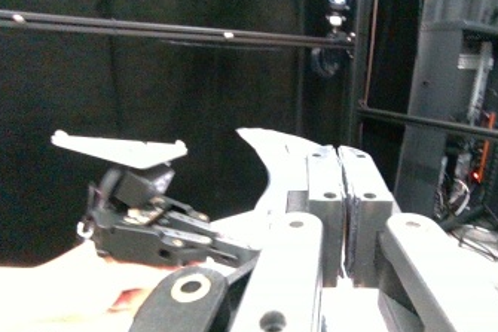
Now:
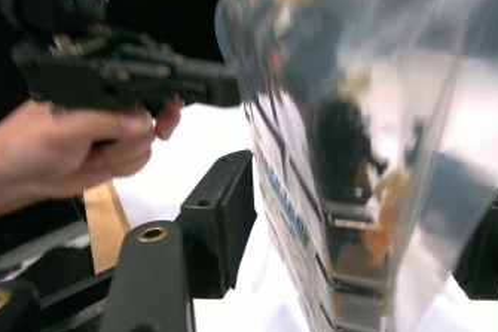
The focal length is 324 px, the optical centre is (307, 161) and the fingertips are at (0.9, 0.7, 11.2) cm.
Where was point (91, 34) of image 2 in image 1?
[152, 206]
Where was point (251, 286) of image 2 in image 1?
out of view
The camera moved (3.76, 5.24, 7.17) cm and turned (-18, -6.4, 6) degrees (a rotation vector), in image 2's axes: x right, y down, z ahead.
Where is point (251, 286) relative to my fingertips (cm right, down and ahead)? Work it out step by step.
Same point in image 1: out of view, so can't triangulate
Depth ≈ 25.0 cm
Right of the camera = (x - centre x) × depth / focal length = (251 - 307) × 25.0 / 324 = -4.3 cm
Down from the camera = (y - centre y) × depth / focal length = (286 - 161) × 25.0 / 324 = 9.6 cm
Offset = (right, down, depth) - fingertips = (-4.3, 9.6, 25.0) - (0.9, 0.7, 11.2) = (-5.2, 8.9, 13.8) cm
Between the fingers? no
